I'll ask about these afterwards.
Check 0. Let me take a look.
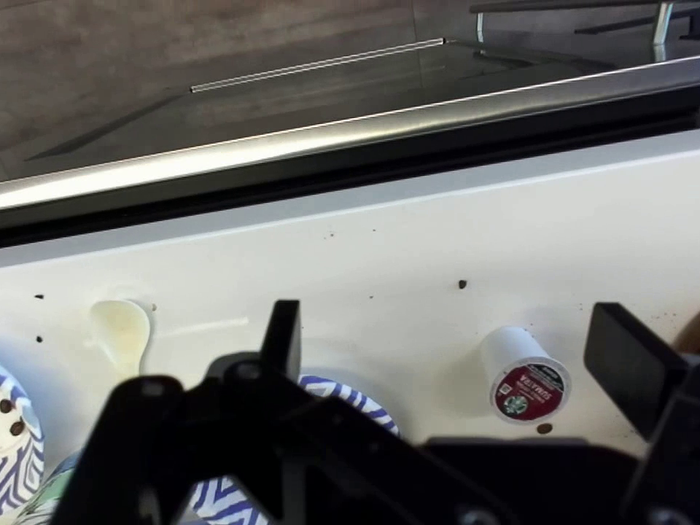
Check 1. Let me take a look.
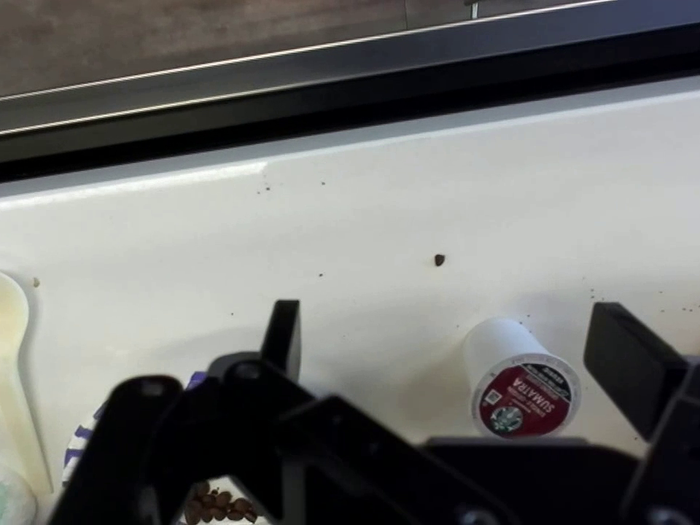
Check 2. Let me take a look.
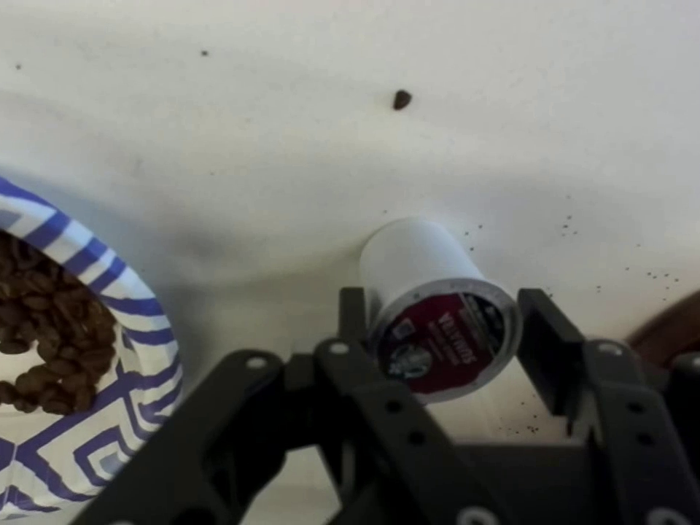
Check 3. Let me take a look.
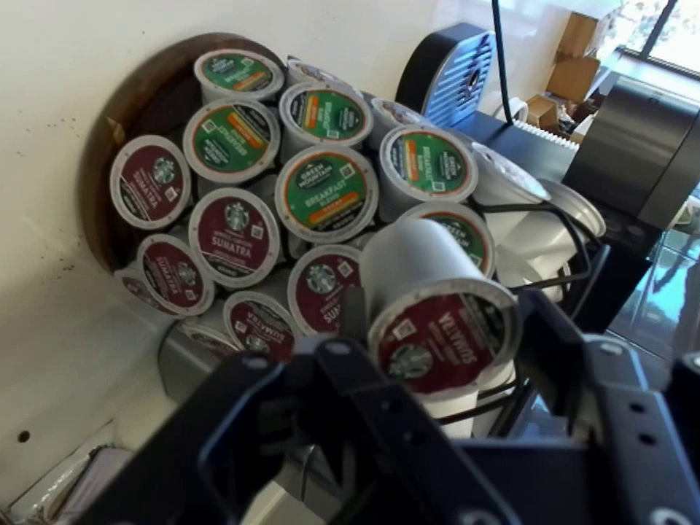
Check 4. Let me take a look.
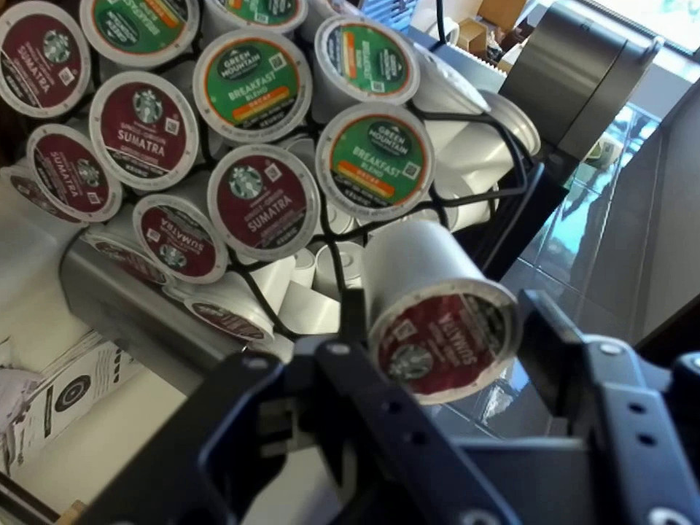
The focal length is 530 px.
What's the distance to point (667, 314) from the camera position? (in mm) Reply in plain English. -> Point (667, 314) sits about 843 mm away.
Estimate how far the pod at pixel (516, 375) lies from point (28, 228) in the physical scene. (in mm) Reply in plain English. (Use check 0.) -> Looks like 343 mm.
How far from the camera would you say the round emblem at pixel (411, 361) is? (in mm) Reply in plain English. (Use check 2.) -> The depth is 160 mm.
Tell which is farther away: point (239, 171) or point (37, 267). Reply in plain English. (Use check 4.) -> That's point (37, 267).
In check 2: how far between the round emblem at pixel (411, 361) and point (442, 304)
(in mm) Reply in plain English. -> About 21 mm, straight-line.
